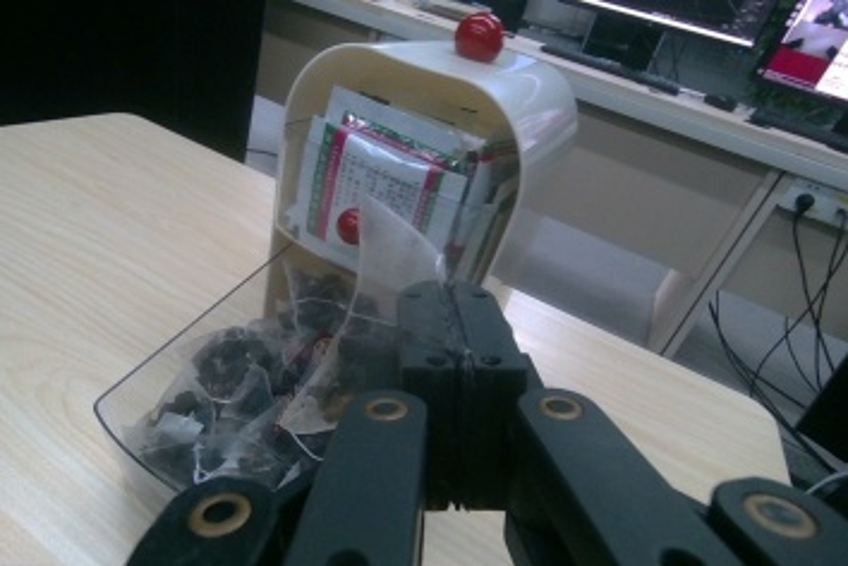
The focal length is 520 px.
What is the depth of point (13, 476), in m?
0.251
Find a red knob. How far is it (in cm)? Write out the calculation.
Location: (477, 34)
Opposite edges: (453, 37), (504, 37)
Size in the image = 504 - 453 = 51 px
True size ≈ 2.6 cm
Distance from the camera = focal length × true size / size in the image = 520 × 2.6 / 51 = 26.5 cm
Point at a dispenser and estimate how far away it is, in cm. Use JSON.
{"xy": [429, 145], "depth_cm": 25.3}
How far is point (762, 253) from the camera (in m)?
1.388
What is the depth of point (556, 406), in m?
0.073
